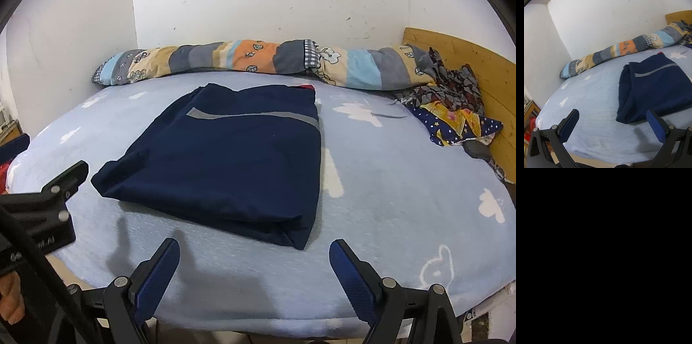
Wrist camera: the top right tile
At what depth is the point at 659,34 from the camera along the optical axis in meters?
0.572

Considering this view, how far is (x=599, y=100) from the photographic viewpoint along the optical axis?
0.353 meters

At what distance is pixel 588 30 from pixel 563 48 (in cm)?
55.8

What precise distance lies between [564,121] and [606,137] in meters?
0.180

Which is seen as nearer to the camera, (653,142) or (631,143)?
(653,142)

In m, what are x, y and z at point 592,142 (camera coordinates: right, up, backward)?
(-0.055, -0.189, -0.203)

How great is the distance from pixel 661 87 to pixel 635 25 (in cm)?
122.0

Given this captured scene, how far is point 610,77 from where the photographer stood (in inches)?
19.01

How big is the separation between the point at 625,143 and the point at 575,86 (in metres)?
0.597

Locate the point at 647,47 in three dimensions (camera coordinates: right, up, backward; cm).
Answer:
(35.9, 34.3, -62.0)

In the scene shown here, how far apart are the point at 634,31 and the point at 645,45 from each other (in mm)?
627

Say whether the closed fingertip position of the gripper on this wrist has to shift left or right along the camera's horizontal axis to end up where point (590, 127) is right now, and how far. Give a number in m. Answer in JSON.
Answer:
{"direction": "left", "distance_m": 0.075}

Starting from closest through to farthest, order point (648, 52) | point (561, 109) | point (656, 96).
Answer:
point (656, 96), point (561, 109), point (648, 52)

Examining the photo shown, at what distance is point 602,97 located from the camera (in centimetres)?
35.9

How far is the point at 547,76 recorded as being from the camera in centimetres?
83.6

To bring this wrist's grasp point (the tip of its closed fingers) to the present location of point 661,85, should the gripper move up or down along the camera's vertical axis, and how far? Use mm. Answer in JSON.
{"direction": "up", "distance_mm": 34}

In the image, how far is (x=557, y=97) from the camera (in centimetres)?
64.3

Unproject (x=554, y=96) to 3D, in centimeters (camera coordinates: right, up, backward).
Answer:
(-58.1, -12.7, -71.9)

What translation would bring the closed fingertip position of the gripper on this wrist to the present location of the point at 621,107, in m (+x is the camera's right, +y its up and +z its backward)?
(0.030, -0.030, -0.095)

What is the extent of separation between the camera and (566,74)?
3.188 feet

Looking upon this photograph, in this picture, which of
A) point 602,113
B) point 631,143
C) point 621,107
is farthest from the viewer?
point 602,113

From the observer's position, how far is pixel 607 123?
241 millimetres

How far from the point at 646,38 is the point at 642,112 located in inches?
27.50

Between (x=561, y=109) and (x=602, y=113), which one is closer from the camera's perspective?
(x=602, y=113)

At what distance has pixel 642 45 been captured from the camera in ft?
2.043

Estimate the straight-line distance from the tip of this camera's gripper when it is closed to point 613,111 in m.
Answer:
0.152

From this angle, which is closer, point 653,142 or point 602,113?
point 653,142
